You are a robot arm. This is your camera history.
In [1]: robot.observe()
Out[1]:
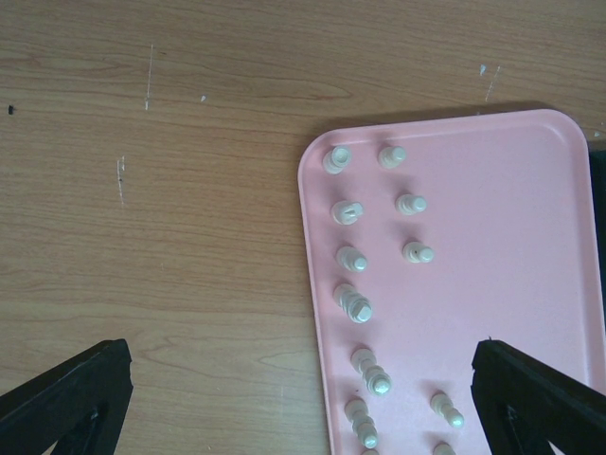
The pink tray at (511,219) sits 285 mm from the camera.
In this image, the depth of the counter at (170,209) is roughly 266 mm.
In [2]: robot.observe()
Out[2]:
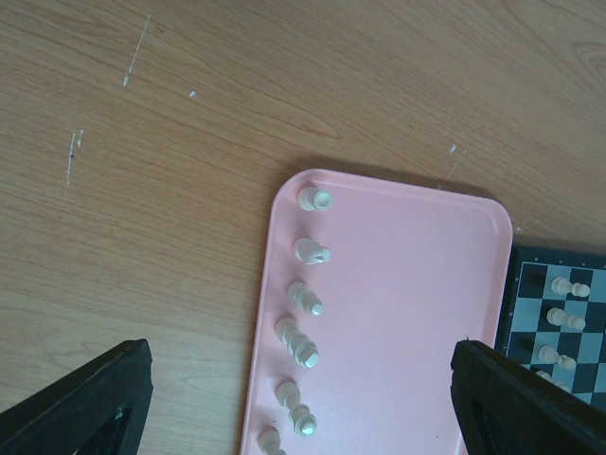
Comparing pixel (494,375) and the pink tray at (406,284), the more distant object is the pink tray at (406,284).
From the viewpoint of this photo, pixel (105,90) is 224 mm away.
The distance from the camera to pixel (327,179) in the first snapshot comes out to 272 mm.
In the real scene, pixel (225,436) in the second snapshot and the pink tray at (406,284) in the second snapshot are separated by 182 mm, point to point.
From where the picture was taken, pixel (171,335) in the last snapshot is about 252 mm away.
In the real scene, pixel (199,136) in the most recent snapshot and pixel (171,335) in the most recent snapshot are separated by 135 mm, point to point.
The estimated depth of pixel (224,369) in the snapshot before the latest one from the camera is 272 mm.
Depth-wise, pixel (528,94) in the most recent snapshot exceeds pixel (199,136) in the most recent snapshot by 86 mm.
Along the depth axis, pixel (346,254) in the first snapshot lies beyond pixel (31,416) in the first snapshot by 194 mm.
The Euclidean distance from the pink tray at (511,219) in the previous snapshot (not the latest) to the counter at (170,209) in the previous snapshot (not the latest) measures 258 mm.
